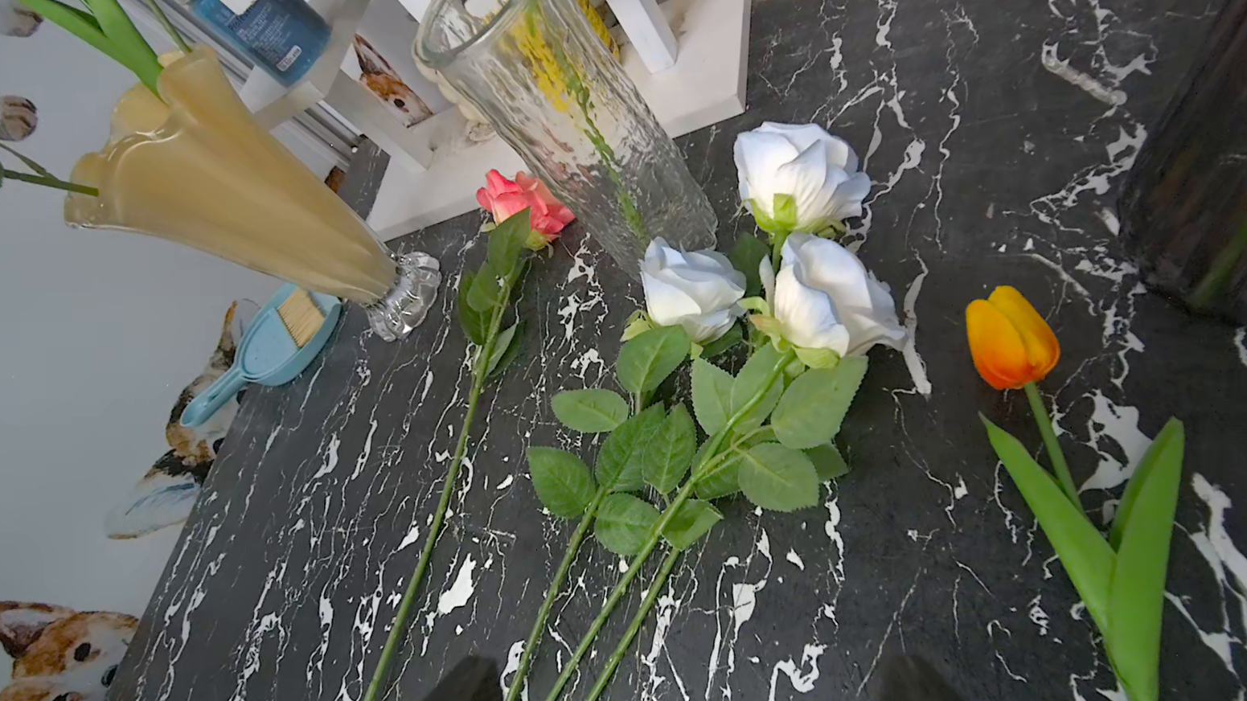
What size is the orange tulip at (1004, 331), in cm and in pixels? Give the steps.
Real span ≈ 4.1 cm
Edge pixels: (987, 299), (1032, 383)
Span in pixels = √((1032 − 987)² + (383 − 299)²) = 95 px
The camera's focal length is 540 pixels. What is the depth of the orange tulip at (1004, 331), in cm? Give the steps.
Depth = focal length × real span / span in pixels = 540 × 4.1 / 95 = 23.3 cm
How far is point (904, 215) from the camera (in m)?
0.328
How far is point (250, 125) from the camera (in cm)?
39.6
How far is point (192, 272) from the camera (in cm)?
67.8
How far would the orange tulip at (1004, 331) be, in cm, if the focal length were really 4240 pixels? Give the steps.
Depth = focal length × real span / span in pixels = 4240 × 4.1 / 95 = 183.0 cm
